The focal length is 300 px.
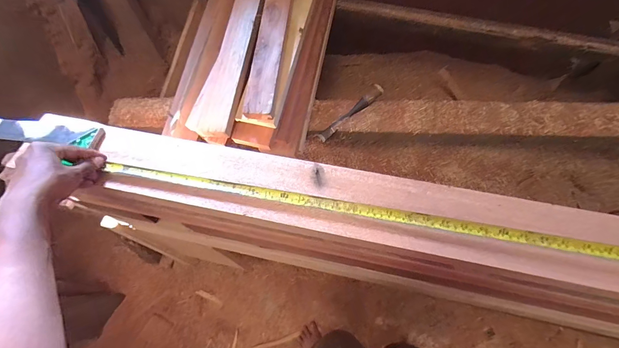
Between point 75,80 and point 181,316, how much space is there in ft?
4.144

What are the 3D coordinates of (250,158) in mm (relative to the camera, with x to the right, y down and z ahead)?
(-95, -26, 491)

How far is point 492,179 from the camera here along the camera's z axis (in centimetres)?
101.0

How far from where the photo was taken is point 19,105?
4.282 ft

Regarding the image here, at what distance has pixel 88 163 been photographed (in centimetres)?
46.6

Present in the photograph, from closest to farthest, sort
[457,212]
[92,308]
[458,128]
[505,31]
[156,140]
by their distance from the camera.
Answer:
[457,212]
[156,140]
[458,128]
[505,31]
[92,308]

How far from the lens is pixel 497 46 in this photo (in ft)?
4.510

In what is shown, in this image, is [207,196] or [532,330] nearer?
[207,196]

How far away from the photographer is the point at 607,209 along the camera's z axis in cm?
118.7

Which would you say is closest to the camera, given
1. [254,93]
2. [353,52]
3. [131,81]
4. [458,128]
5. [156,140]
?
[156,140]

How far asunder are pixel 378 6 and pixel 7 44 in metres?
1.511

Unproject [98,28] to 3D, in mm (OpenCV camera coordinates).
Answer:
(-1057, -734, 1528)

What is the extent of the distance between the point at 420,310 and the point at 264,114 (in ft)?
3.600

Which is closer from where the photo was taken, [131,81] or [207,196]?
[207,196]

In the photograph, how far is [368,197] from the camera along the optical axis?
44.3 centimetres

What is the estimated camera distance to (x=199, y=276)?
135.5 cm

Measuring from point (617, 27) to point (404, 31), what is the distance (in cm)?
82.6

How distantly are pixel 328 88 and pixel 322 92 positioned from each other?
0.120 ft

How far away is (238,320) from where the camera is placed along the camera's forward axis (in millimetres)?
1313

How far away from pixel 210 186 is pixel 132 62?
1.598 metres

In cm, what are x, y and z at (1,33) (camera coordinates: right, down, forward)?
(-122.6, -56.2, 122.8)

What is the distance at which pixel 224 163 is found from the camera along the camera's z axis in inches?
19.17

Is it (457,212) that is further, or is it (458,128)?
(458,128)
